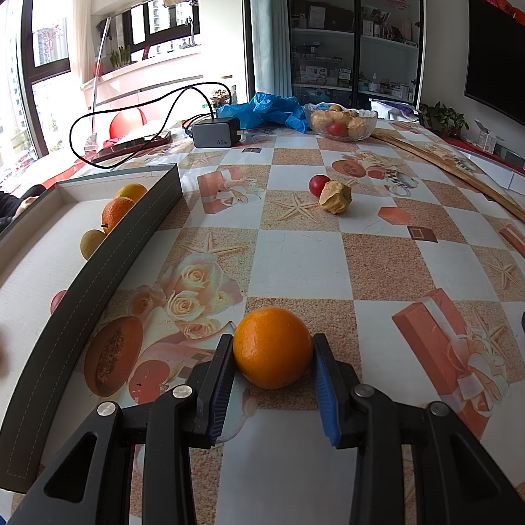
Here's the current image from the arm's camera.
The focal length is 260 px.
**Question:** With only the camera's flash lighting them and equally reflective surfaces, which should I tell someone will look dimmer, the orange seen at (272, 341) or the small red tomato seen at (316, 183)?
**Answer:** the small red tomato

**Question:** Would an on-camera flash light the orange seen at (272, 341) less strongly than the small red tomato seen at (316, 183)?
**Answer:** no

**Question:** Is the tray seen at (52, 219) farther from the right or left edge of the photo?
**Answer:** right

